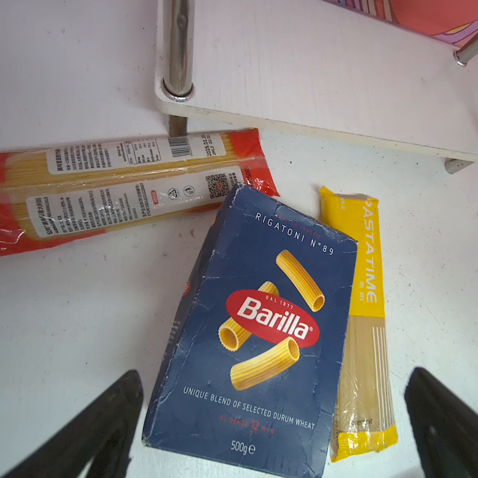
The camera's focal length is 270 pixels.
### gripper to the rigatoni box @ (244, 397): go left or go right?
left

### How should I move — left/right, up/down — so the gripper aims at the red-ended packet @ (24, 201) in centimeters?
left by 20.1 cm and up by 1.2 cm

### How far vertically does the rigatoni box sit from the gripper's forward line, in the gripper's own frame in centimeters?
down by 10.6 cm

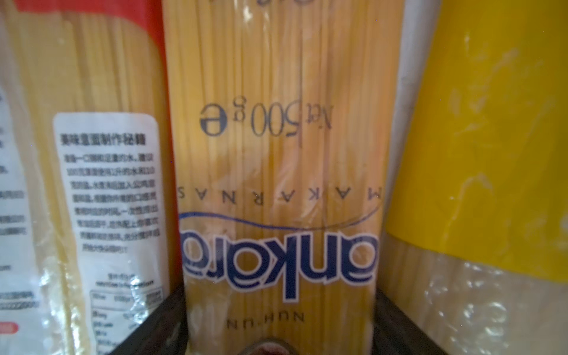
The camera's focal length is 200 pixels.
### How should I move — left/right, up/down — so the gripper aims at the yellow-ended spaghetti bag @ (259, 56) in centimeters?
left by 0.3 cm and up by 9.1 cm

